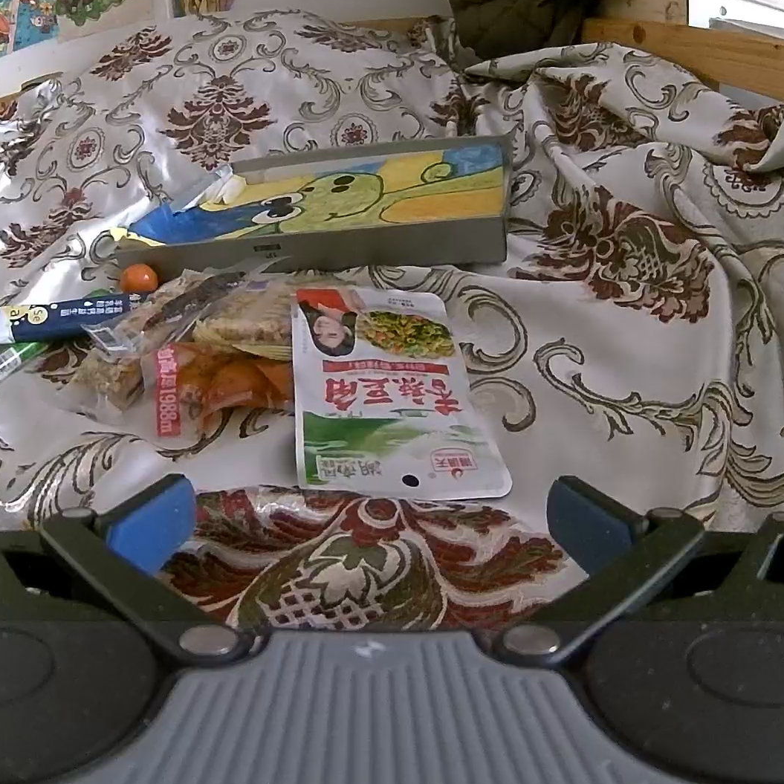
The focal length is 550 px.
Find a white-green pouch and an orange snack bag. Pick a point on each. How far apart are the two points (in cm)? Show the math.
White-green pouch: at (382, 394), depth ≈ 27.5 cm
Orange snack bag: at (215, 385), depth ≈ 30.7 cm
Gap across the image ≈ 9.5 cm
Depth gap = 30.7 − 27.5 = 3.2 cm
Distance = √(gap across the image² + depth gap²) = √(9.5² + 3.2²) = 10.0 cm
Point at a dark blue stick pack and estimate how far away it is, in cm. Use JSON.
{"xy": [47, 318], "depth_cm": 37.1}
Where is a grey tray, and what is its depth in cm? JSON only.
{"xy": [380, 246], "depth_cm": 40.3}
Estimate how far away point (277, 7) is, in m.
1.091
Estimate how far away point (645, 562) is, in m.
0.069
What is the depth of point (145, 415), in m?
0.311
